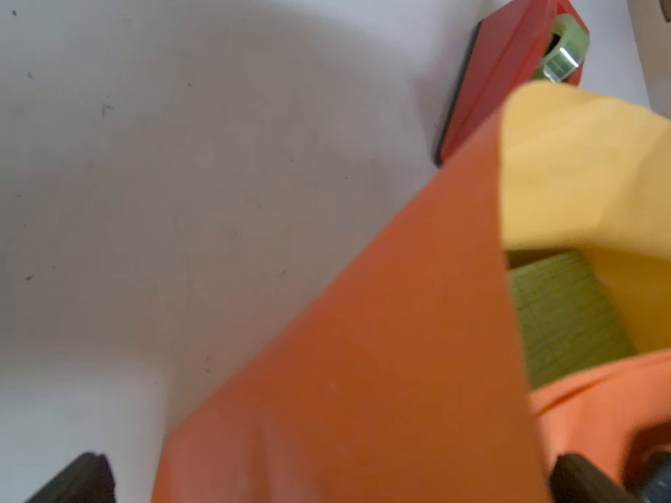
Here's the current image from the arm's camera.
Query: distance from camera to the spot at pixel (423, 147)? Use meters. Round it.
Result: Around 0.31 m.
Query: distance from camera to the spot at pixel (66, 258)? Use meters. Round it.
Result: Around 0.18 m.
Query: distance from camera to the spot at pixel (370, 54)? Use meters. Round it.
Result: Around 0.29 m.
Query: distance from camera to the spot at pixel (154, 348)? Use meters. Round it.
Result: Around 0.19 m.
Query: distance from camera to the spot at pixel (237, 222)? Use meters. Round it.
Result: Around 0.22 m.
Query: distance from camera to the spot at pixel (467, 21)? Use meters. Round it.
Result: Around 0.37 m.
